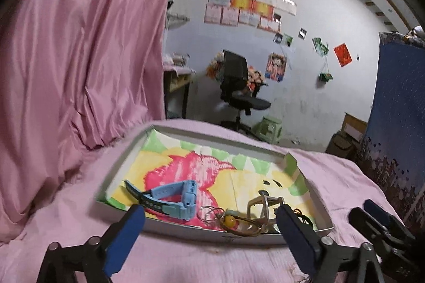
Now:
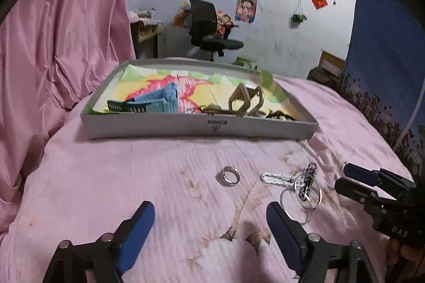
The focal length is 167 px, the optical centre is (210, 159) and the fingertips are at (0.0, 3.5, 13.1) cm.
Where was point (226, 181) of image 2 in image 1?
out of view
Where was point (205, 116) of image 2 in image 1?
[220, 232]
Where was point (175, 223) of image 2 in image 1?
out of view
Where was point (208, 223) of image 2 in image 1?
out of view
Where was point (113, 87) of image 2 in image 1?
[133, 158]
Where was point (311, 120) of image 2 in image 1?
[327, 221]
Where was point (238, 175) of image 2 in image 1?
out of view
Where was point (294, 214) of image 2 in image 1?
out of view
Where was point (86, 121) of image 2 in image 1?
[98, 206]
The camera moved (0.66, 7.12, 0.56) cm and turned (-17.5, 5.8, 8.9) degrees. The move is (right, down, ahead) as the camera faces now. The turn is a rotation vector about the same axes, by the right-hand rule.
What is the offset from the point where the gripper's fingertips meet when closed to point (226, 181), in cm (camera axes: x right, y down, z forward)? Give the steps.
Same point in image 1: out of view, so can't triangulate
Estimated depth ≈ 15.4 cm
Right of the camera = (x - centre x) * depth / focal length = (226 - 210) * 15.4 / 167 = 1.5 cm
Down from the camera = (y - centre y) * depth / focal length = (181 - 159) * 15.4 / 167 = 2.0 cm
From the fingertips = (right, down, depth) - fingertips = (1.5, 2.0, 15.4) - (0.0, 3.5, 13.1) = (1.5, -1.5, 2.3) cm
Would the fingertips close on that exact spot? no
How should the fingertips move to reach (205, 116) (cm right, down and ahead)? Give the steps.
Same point in image 1: (220, 232)
Lens distortion: too large to triangulate
Estimated depth ≈ 18.0 cm
Right of the camera = (x - centre x) * depth / focal length = (205 - 210) * 18.0 / 167 = -0.5 cm
Down from the camera = (y - centre y) * depth / focal length = (116 - 159) * 18.0 / 167 = -4.6 cm
From the fingertips = (right, down, depth) - fingertips = (-0.5, -4.6, 18.0) - (0.0, 3.5, 13.1) = (-0.5, -8.1, 4.9) cm
Would the fingertips close on that exact spot? no
